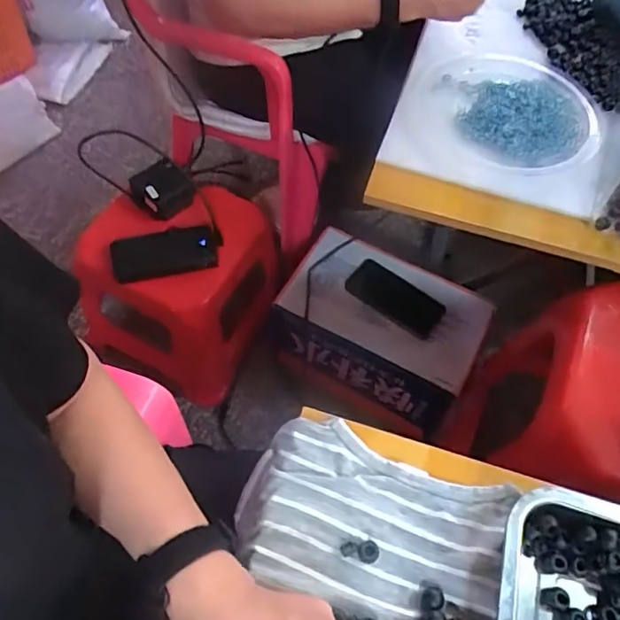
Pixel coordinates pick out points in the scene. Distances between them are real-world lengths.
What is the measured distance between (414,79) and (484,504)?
543 mm

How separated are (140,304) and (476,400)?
31.53 inches

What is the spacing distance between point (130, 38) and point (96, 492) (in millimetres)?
1492

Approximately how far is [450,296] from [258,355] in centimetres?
35.6

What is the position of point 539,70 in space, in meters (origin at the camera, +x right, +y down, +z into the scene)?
(0.313, -0.326, 0.754)

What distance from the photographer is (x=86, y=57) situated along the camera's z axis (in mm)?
1451

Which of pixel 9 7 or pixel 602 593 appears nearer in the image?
pixel 602 593

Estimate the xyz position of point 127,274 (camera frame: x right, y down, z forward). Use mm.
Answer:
(-276, -54, 835)

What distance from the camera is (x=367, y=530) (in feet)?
1.377

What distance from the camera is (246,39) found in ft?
2.382

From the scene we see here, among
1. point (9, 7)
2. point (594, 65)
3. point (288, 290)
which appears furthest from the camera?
point (9, 7)

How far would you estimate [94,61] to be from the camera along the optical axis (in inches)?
57.19

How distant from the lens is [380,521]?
42.3 cm

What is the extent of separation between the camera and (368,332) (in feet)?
2.938

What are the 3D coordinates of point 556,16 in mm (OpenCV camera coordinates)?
(357, -425, 802)

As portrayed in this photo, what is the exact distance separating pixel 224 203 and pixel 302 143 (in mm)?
163

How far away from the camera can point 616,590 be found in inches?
15.47

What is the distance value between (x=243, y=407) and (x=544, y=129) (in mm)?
678

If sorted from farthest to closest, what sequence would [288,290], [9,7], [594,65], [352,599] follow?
[9,7] → [288,290] → [594,65] → [352,599]

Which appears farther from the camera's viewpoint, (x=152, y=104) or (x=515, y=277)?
(x=152, y=104)

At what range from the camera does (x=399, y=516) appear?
42.6 cm

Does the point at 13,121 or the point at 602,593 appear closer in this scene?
the point at 602,593

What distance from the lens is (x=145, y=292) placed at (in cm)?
83.6
